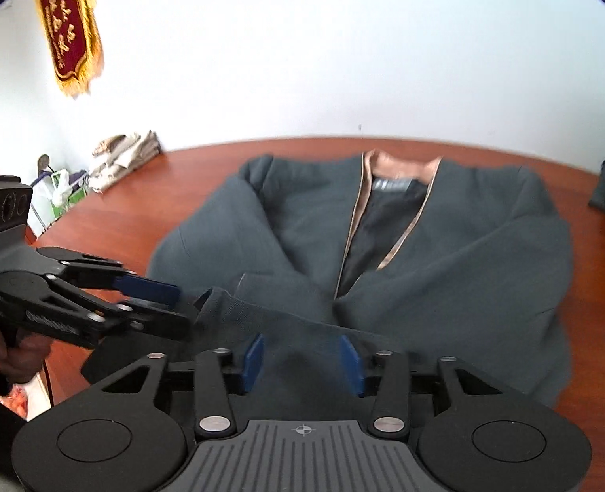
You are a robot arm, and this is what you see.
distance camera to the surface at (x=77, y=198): 56 in
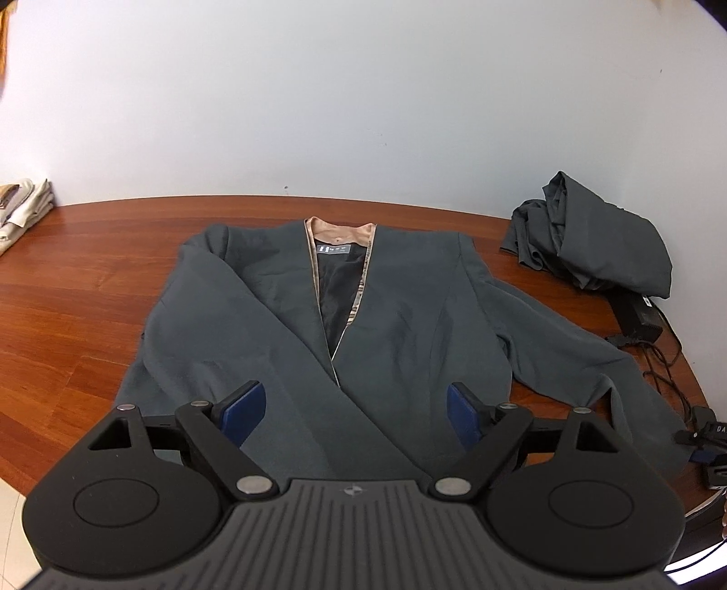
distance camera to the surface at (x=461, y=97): 21 in
